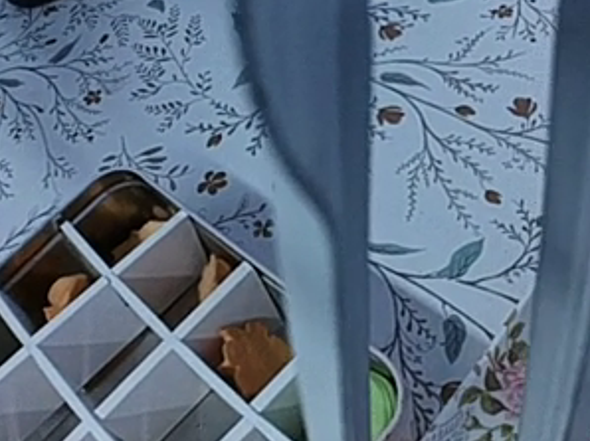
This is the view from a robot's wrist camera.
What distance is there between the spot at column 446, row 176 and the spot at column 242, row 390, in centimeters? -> Straight line: 15.7 cm.
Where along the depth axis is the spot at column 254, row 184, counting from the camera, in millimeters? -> About 361 mm from the camera.
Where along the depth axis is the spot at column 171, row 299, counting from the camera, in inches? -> Its depth is about 12.1 in.
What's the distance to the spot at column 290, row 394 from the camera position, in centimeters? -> About 24.3 cm.
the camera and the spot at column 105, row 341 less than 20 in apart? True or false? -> True
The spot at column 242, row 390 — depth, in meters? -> Estimated at 0.250 m.
